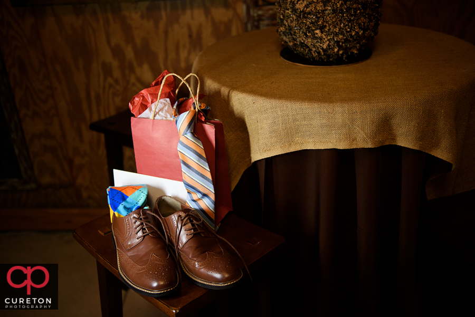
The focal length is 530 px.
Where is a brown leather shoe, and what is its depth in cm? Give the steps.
Position in the image: (196, 246)
Edge pixels: (159, 198), (228, 287)
Size in the image = √((228 − 159)² + (287 − 198)²) = 113 px
Physical size ≈ 26.9 cm
Depth = focal length × physical size / size in the image = 530 × 26.9 / 113 = 126.2 cm
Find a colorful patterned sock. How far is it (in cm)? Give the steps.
Position in the image: (126, 199)
Edge pixels: (108, 205), (148, 191)
Size in the image = √((148 − 108)² + (205 − 191)²) = 42 px
Physical size ≈ 10.7 cm
Depth = focal length × physical size / size in the image = 530 × 10.7 / 42 = 135.0 cm
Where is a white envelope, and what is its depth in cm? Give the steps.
Position in the image: (152, 185)
Edge pixels: (114, 175), (186, 194)
Size in the image = √((186 − 114)² + (194 − 175)²) = 74 px
Physical size ≈ 20.1 cm
Depth = focal length × physical size / size in the image = 530 × 20.1 / 74 = 144.0 cm
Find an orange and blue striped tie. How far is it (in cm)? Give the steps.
Position in the image: (195, 168)
Edge pixels: (177, 102), (211, 227)
Size in the image = √((211 − 177)² + (227 − 102)²) = 130 px
Physical size ≈ 33.5 cm
Depth = focal length × physical size / size in the image = 530 × 33.5 / 130 = 136.6 cm
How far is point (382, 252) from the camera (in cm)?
157.1
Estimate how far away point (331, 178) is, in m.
1.375
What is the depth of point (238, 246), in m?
1.348
